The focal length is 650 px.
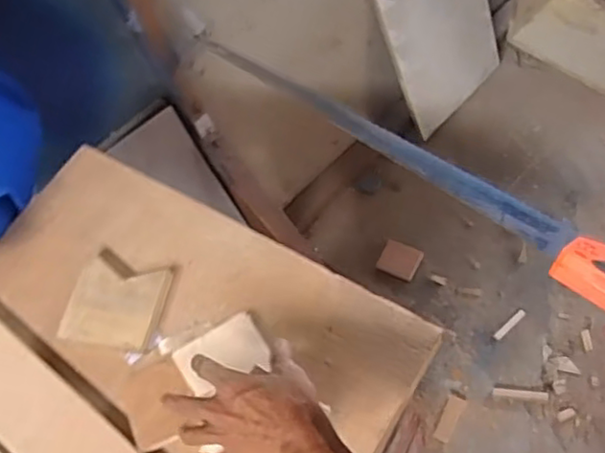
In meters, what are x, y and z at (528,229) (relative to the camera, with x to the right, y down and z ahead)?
(0.181, 0.003, 0.498)

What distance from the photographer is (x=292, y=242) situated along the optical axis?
1377 mm

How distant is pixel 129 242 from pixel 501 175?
1151 mm

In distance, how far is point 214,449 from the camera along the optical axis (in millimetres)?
603

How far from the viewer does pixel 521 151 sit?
1702mm

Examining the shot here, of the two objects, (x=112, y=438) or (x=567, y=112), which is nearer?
(x=112, y=438)

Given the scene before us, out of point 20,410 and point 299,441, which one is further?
point 20,410

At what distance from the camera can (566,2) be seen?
1.854 m

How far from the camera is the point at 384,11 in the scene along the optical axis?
1516 mm

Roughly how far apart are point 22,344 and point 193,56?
2.071 feet

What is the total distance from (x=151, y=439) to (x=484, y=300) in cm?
100.6

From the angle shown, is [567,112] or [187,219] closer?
[187,219]

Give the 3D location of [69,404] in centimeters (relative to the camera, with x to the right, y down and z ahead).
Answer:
(-24.0, 19.0, 72.2)

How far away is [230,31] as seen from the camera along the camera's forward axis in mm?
1282

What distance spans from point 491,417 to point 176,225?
88.5 centimetres

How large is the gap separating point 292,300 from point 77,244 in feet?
0.911

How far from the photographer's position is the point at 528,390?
4.553 ft

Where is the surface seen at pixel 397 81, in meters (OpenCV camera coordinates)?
(0.246, -0.361, 1.639)

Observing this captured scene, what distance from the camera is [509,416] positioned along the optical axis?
1.359 m

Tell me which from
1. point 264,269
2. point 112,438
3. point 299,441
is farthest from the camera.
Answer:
point 264,269

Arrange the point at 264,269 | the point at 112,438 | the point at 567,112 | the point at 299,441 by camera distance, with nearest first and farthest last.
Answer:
the point at 299,441
the point at 112,438
the point at 264,269
the point at 567,112

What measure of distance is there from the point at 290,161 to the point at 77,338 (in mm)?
885

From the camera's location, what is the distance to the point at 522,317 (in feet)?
4.759
